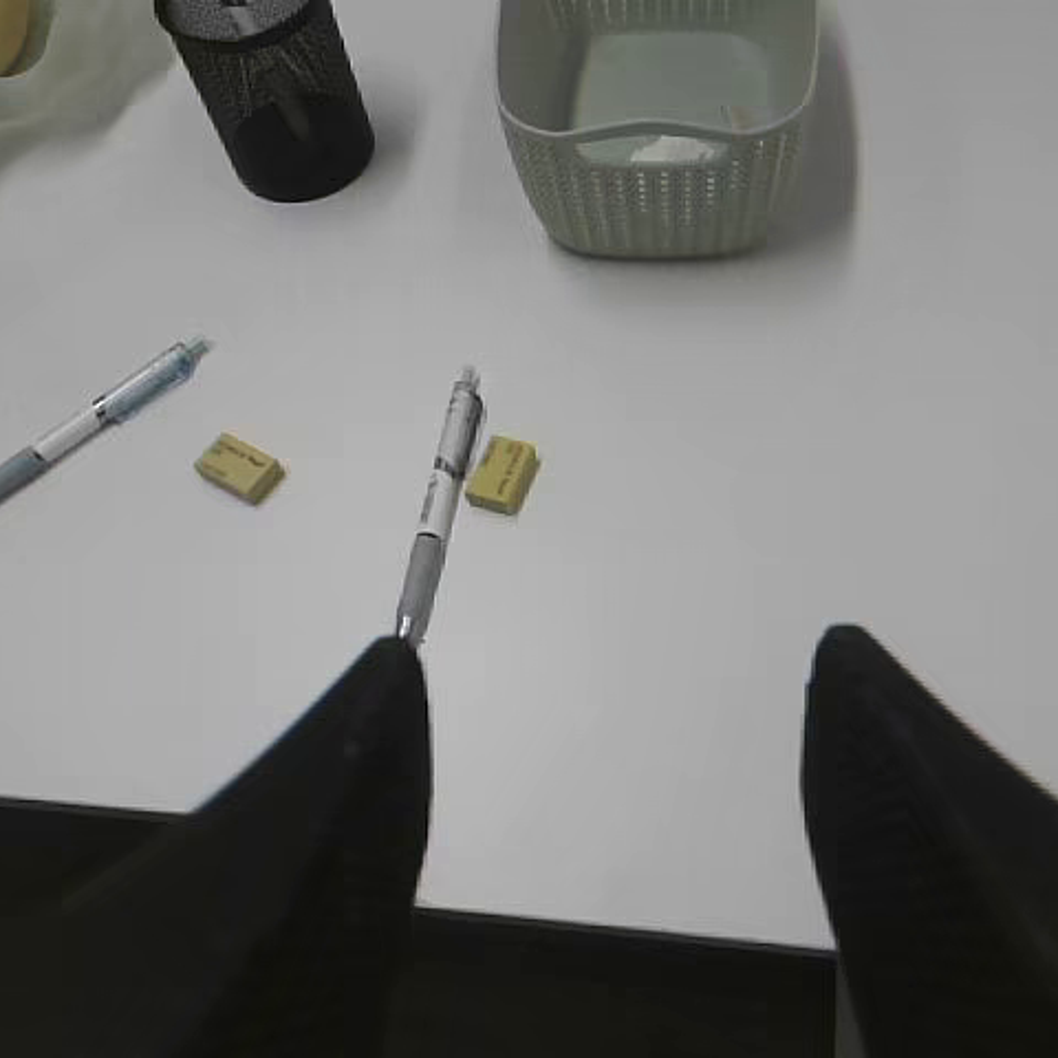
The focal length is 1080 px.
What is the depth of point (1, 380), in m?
0.521
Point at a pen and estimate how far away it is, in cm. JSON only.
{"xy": [177, 362], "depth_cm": 51.5}
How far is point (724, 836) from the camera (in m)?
0.395
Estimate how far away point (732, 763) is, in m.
0.408
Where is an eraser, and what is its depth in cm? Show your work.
Location: (245, 472)
Opposite edges: (208, 451), (274, 487)
Size in the image = sqrt((274 - 208)**2 + (487 - 451)**2) = 75 px
Actual size ~ 3.3 cm
Depth = focal length * actual size / size in the image = 1080 * 3.3 / 75 = 47.5 cm
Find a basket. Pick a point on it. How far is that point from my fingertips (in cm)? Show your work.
Where the fingertips would meet: pixel (620, 715), depth ~ 12.1 cm
Basket: pixel (666, 89), depth ~ 60.4 cm
Ahead = object depth - fingertip depth = 60.4 - 12.1 = 48.3 cm
Right of the fingertips ~ 2.1 cm
Down from the fingertips ~ -24.8 cm
Total distance = sqrt(ahead**2 + right**2 + down**2) = sqrt(48.3**2 + 2.1**2 + (-24.8)**2) = 54.3 cm
